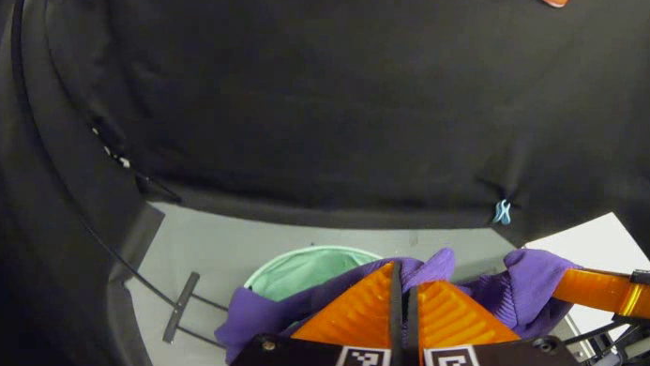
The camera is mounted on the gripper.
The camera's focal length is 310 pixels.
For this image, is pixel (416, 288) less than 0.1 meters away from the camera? no
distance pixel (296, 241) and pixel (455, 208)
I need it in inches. ~24.5 inches
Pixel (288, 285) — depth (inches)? That's 21.7 inches.
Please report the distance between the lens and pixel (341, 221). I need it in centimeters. Looks like 107.9 centimeters.
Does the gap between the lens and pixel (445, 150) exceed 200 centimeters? no
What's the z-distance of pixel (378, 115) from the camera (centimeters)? It's 71.5 centimeters away.
